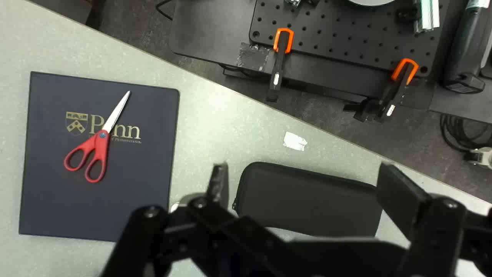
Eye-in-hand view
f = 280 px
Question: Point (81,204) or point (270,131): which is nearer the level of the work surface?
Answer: Point (270,131) is lower.

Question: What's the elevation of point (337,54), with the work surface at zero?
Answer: Its height is 2.4 cm.

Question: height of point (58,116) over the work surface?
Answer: It's 2.1 cm up.

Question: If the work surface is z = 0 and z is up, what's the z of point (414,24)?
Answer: It's 3.0 cm up.

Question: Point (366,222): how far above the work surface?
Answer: It's 4.1 cm up.

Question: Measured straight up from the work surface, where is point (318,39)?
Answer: Its height is 2.4 cm.

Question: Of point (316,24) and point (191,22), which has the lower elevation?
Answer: Point (191,22) is lower.

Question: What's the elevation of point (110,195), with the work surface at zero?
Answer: It's 1.5 cm up.

